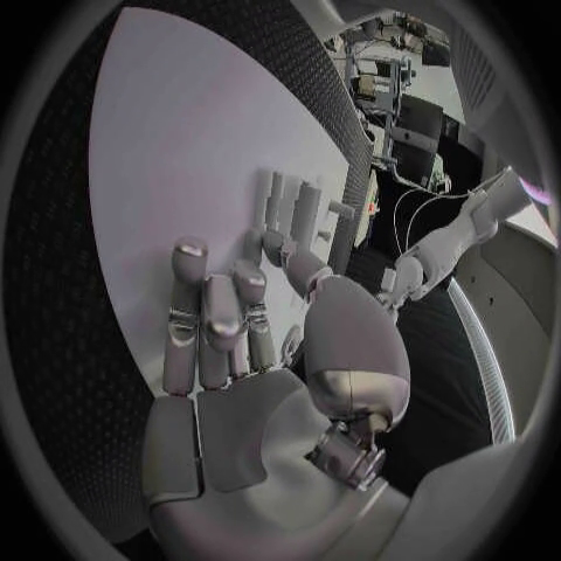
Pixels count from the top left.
I want the one farther from the camera, point column 144, row 345 or point column 249, row 228. Reply in plain English. Point column 249, row 228, I'd say.
Is the separation between point column 182, row 146 and the camera under 14 cm? yes
What distance separates point column 330, row 222 from the camera? Reply in plain English. I'd say 28.4 cm.
How far away does point column 282, row 175 sit from the point where this was shot? Reply in plain English. Somewhere near 11.9 cm.
Nearer to camera: point column 198, row 129, or point column 236, row 226? Reply in plain English. That would be point column 198, row 129.
Report the point-to-point distance between point column 330, row 222 and point column 282, row 175. Reply in plain English. Roughly 19.3 cm.
